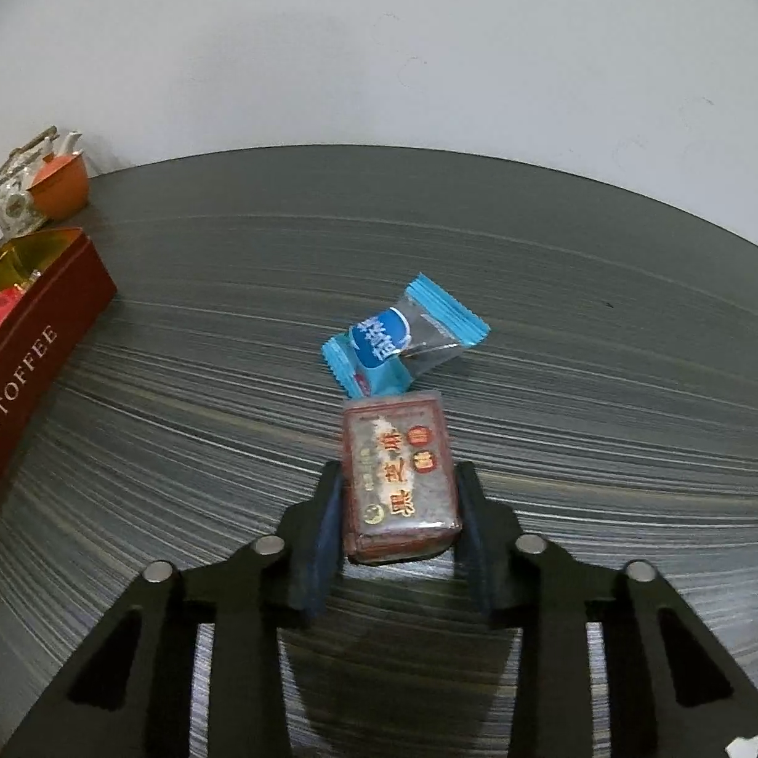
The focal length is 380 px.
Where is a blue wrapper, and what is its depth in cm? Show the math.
Pixel: (377, 359)
Opposite edges: (341, 385), (459, 301)
Apparent size = √((459 − 341)² + (385 − 301)²) = 145 px
True size ≈ 6.0 cm
Depth = focal length × true size / apparent size = 380 × 6.0 / 145 = 15.7 cm
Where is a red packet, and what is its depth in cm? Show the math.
Pixel: (401, 500)
Opposite edges: (348, 483), (453, 472)
Apparent size = √((453 − 348)² + (483 − 472)²) = 106 px
True size ≈ 3.1 cm
Depth = focal length × true size / apparent size = 380 × 3.1 / 106 = 11.1 cm
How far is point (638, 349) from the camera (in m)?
0.176
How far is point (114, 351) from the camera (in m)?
0.174
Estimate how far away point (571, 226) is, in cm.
24.7
